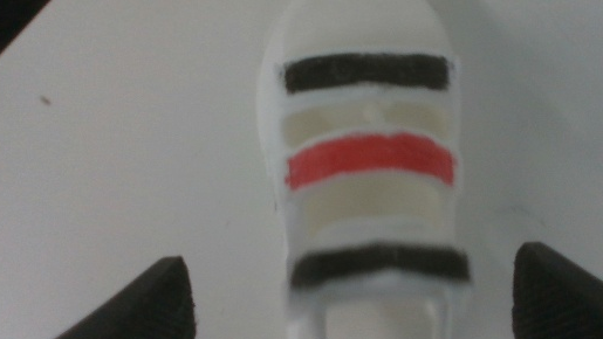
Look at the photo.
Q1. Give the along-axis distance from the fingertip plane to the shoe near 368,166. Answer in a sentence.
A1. Along where the gripper points, the separation between its tips and the shoe near 368,166 is 18 mm.

